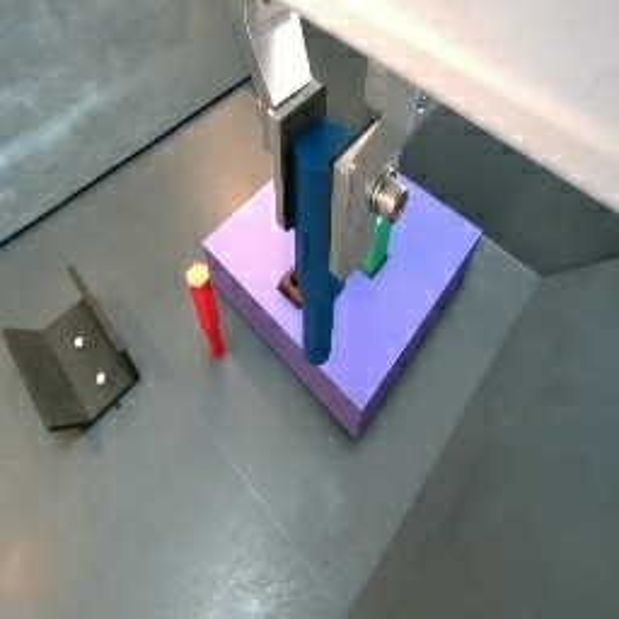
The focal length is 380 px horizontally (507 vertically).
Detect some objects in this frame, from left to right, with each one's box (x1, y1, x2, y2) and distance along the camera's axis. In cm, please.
- black angled bracket: [2, 266, 140, 430]; 41.3 cm
- purple block: [203, 177, 481, 438]; 38.0 cm

